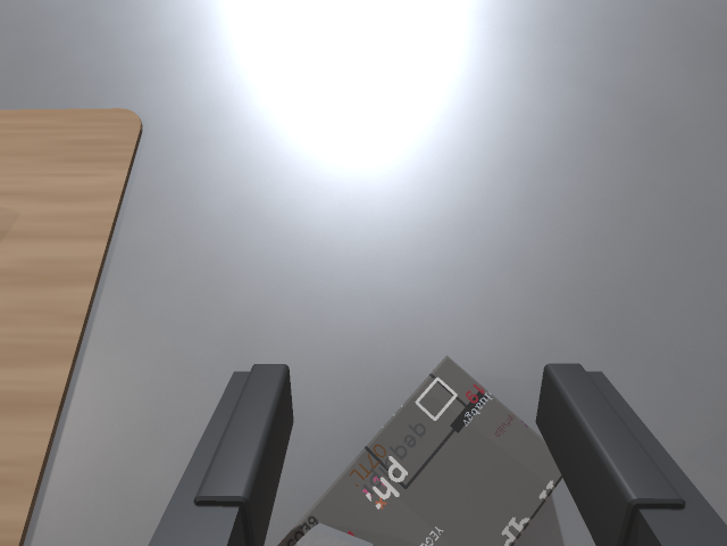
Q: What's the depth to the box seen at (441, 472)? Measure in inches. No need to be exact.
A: Around 5 inches
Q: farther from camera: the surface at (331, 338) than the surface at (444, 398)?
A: Yes
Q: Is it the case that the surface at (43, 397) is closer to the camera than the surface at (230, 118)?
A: Yes
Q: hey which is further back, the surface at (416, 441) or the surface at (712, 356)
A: The surface at (712, 356)
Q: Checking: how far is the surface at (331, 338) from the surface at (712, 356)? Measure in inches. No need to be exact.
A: Around 5 inches
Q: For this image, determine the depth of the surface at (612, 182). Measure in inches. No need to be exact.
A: Around 7 inches
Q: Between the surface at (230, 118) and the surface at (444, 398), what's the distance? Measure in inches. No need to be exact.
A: Around 6 inches
